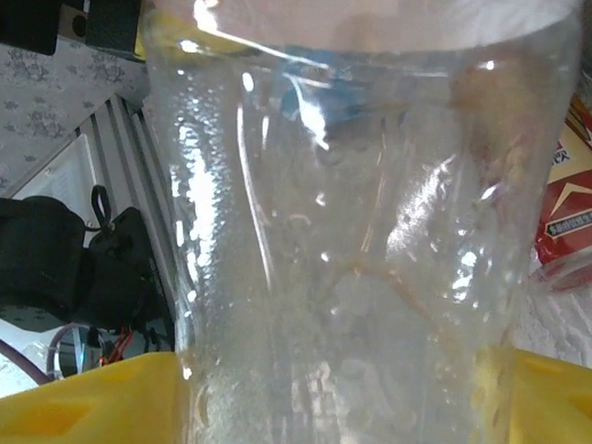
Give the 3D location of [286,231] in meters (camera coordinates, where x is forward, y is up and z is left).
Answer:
(0.084, -0.002, 0.002)

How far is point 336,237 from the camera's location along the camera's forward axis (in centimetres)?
8.4

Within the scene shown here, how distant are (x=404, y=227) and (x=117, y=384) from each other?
0.058m

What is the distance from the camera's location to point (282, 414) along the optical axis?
8.1cm

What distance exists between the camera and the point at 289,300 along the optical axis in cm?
8.3

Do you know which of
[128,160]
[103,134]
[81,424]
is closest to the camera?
[81,424]

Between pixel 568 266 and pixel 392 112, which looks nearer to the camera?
pixel 392 112

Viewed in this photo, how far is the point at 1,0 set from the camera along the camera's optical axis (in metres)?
0.107

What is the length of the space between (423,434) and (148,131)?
0.540 metres

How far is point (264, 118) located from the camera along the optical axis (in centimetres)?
8.7

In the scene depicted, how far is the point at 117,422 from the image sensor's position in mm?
72

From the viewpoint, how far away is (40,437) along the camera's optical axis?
6.5 centimetres

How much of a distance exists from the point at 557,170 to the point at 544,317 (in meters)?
0.091

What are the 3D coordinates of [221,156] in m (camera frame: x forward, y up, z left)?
(0.088, 0.013, 0.015)

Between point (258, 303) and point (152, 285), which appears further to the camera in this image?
point (152, 285)

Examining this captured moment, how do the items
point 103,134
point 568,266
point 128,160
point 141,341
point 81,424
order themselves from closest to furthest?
point 81,424, point 568,266, point 141,341, point 128,160, point 103,134

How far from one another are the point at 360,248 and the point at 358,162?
0.053ft

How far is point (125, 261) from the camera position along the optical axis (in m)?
0.422

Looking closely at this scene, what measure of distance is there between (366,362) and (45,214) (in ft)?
1.056

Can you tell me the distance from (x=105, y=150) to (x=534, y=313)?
513 millimetres

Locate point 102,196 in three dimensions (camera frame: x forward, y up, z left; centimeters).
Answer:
(48.4, 2.7, 20.4)

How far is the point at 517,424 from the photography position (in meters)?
0.075
